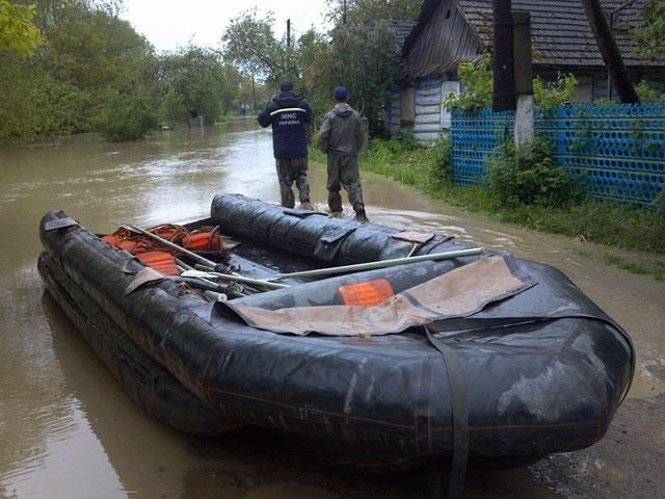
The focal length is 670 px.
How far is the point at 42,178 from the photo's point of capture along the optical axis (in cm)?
1759

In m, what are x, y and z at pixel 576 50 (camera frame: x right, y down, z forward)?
(5.62, -4.59, 15.41)

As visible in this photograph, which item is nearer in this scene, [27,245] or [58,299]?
[58,299]

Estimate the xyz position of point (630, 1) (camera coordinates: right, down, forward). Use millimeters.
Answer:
(5823, -4848, 13055)

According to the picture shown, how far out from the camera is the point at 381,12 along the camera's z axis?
92.3ft

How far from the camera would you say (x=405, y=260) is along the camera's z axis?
3.89 meters

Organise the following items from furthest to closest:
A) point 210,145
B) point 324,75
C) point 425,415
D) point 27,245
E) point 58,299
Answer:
1. point 210,145
2. point 324,75
3. point 27,245
4. point 58,299
5. point 425,415

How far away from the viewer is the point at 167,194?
43.3ft

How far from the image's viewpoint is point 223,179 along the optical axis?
50.9 feet

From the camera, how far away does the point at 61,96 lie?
40.2 m

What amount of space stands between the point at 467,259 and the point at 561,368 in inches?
56.0

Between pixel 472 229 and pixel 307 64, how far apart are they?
17504 mm

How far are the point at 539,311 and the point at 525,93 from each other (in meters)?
6.59

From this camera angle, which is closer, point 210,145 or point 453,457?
point 453,457

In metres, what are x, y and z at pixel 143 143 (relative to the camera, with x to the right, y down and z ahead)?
(-9.10, -5.09, 32.22)

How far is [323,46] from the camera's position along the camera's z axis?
2028 cm

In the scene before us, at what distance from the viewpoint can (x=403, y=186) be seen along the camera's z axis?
42.1 ft

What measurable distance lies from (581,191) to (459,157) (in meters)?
2.97

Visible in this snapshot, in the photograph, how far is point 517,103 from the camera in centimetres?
901

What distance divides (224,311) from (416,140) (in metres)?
16.4

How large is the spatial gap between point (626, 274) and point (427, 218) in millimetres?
3616

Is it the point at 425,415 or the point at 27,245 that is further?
the point at 27,245

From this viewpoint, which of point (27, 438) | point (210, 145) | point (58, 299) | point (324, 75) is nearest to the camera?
point (27, 438)
